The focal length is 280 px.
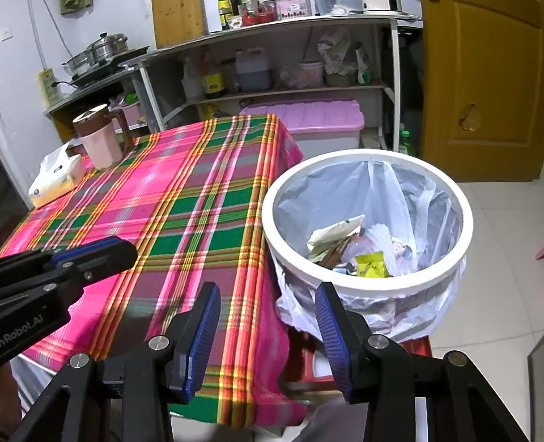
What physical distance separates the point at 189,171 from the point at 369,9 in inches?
32.52

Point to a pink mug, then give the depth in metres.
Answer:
(100, 140), 0.488 metres

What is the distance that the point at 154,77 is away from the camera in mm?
1037

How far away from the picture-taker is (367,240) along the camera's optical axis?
33.7 cm

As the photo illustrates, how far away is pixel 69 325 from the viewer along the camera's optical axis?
22.5 cm

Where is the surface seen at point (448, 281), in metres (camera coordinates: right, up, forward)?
(0.179, -0.061, 0.234)

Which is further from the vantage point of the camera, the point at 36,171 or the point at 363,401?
the point at 36,171

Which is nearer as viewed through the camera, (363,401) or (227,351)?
(363,401)

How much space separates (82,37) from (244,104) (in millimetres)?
1279

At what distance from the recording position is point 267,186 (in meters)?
0.364

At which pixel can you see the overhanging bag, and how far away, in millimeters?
(375, 310), 225 millimeters

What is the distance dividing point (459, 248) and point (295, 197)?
0.725ft

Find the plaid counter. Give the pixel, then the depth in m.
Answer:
[196,207], 0.352 m

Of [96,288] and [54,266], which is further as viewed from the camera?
[96,288]

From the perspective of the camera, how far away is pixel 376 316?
229 millimetres

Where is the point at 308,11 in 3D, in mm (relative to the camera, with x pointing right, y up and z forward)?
(176, 971, 1001)

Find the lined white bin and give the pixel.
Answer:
(366, 274)

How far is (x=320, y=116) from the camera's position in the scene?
102.3 cm

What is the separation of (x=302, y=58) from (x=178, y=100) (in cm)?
67.3

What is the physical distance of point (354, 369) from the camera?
6.9 cm

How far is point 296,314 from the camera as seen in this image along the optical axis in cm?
28.0
